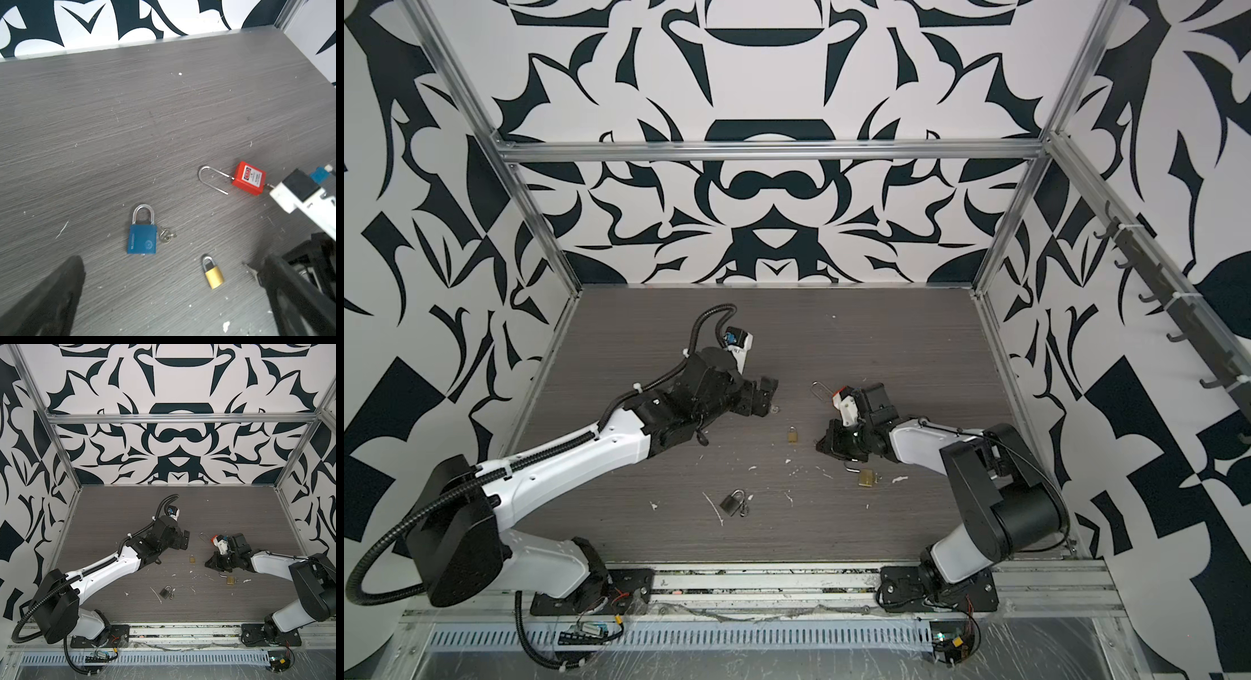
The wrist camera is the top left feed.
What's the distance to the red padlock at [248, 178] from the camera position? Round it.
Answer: 31 cm
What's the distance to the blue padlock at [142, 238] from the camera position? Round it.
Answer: 26 cm
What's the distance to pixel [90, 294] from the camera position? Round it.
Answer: 24 cm
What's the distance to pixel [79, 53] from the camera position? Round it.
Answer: 40 cm
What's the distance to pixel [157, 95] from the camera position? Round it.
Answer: 38 cm
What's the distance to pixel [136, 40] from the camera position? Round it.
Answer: 47 cm
